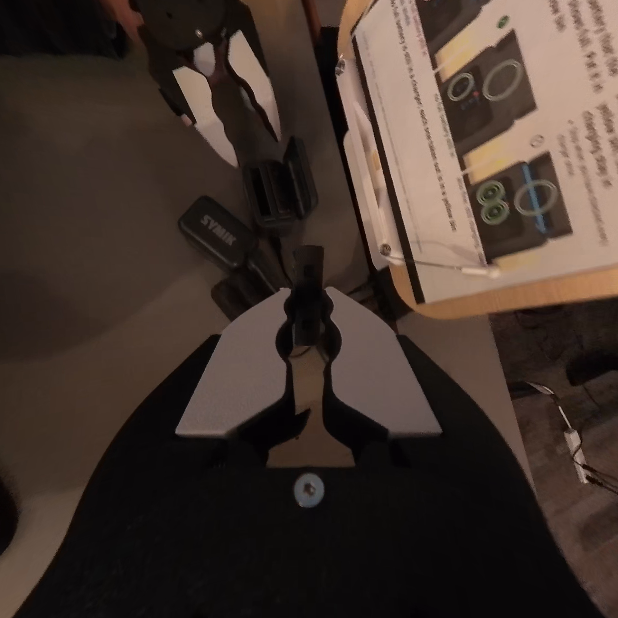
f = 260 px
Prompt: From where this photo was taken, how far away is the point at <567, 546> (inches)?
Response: I'd estimate 48.2 in.

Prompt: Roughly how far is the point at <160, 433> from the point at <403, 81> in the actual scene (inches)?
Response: Approximately 12.2 in.

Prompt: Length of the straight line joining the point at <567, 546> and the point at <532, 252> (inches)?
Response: Roughly 74.2 in.

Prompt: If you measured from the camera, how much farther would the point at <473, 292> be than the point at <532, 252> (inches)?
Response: Roughly 1.2 in.

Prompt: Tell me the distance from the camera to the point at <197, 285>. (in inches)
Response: Estimated at 12.3 in.

